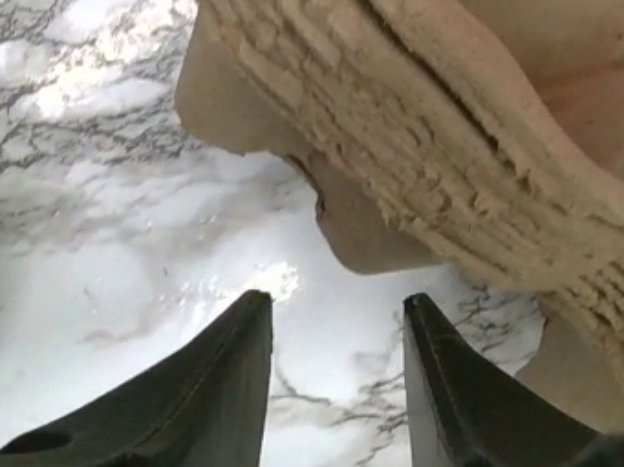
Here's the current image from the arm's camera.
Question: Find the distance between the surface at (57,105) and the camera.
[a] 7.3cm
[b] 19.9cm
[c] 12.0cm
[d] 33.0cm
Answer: [b]

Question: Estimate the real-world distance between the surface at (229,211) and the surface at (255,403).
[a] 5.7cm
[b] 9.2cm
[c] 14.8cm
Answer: [b]

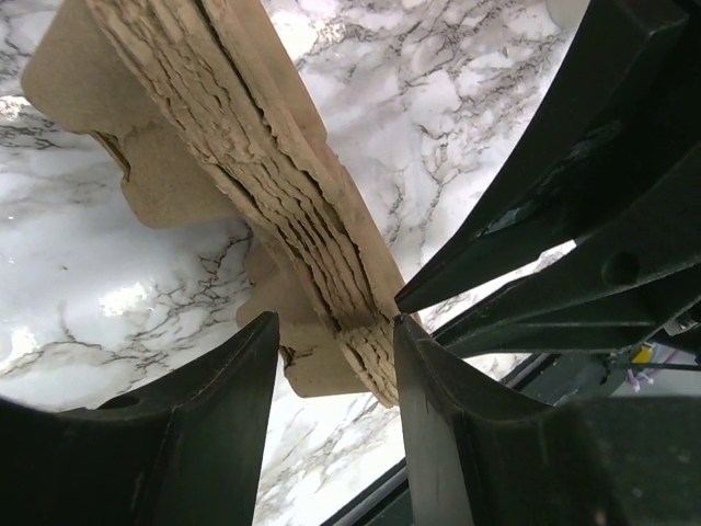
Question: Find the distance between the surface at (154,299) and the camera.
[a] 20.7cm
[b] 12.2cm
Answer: [a]

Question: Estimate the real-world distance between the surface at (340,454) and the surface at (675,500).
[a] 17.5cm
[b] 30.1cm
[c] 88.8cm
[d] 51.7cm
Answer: [b]

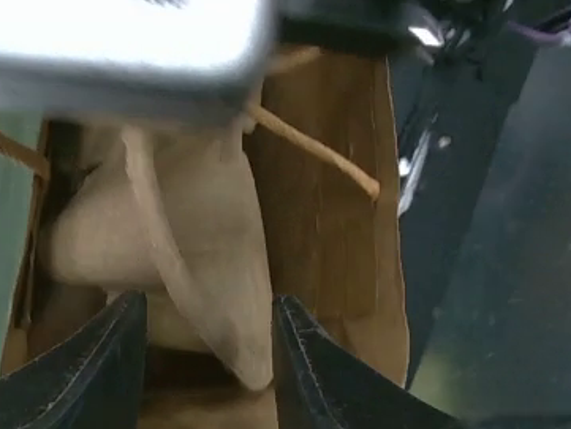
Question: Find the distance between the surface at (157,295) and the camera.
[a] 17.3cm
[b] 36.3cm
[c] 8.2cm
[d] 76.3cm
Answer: [a]

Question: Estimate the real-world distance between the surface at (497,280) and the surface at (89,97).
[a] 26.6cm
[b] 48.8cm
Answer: [b]

